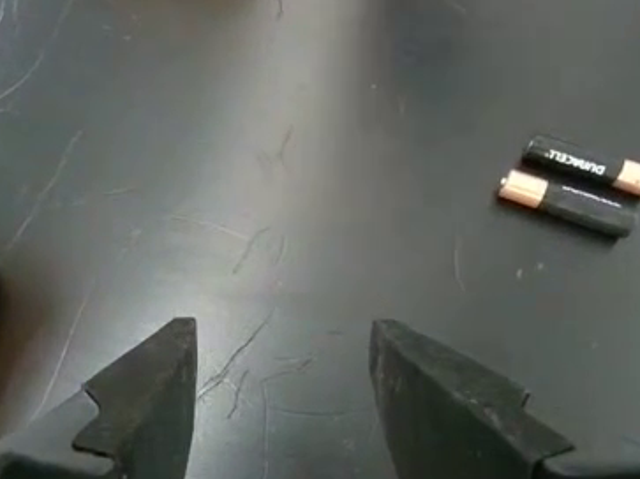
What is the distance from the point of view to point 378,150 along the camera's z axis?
0.232 m

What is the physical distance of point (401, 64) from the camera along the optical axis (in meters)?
0.253

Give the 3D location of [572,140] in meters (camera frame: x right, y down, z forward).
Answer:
(0.097, -0.039, 0.242)

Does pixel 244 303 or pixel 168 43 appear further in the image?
pixel 168 43

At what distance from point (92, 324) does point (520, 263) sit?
0.154 meters

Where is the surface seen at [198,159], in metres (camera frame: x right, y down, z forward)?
(-0.049, -0.032, 0.223)

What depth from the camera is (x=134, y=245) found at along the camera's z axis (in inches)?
8.06

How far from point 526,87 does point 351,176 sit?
86 millimetres

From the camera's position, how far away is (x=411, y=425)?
8.9 centimetres

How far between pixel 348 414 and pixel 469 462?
11.8cm

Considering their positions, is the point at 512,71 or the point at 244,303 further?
the point at 512,71

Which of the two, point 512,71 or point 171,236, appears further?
point 512,71

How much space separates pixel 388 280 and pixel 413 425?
0.122 m

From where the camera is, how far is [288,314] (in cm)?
20.0

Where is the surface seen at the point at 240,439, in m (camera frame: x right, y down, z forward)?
(-0.026, 0.064, 0.180)

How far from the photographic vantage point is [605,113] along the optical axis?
0.818 ft

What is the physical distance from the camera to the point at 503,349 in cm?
20.2

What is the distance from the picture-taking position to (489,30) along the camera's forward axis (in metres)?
0.265

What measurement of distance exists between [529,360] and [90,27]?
0.740 feet

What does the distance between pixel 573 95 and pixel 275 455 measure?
187mm

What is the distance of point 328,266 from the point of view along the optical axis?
8.22 inches
